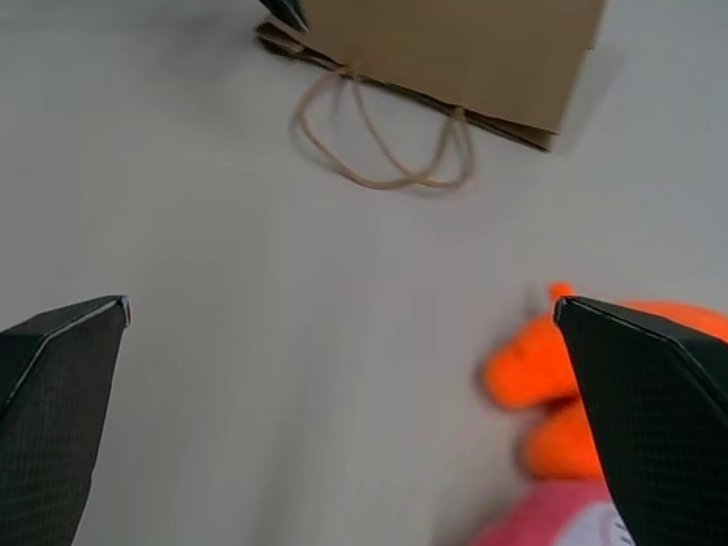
<question>The spot at pixel (64, 411) or the spot at pixel (293, 459), farther from camera?</question>
<answer>spot at pixel (293, 459)</answer>
<question>how much farther is the spot at pixel (229, 140) compared to the spot at pixel (28, 472)
Report lengths in cm. Digits only.</question>
<answer>28.6</answer>
<question>What distance is there between the spot at pixel (644, 353) and the spot at pixel (311, 72)? Report lengths in cm. Digits only.</question>
<answer>34.8</answer>
<question>what depth is the spot at pixel (644, 353) at
Report lengths in cm. Digits only.</question>
<answer>8.3</answer>
<question>The spot at pixel (311, 72) and the spot at pixel (248, 492): which one is nearer to the camera?</question>
<answer>spot at pixel (248, 492)</answer>
<question>Find the real distance, not the image one, between the spot at pixel (229, 140) and the spot at pixel (64, 411). Report lengths in cm. Digits only.</question>
<answer>29.6</answer>
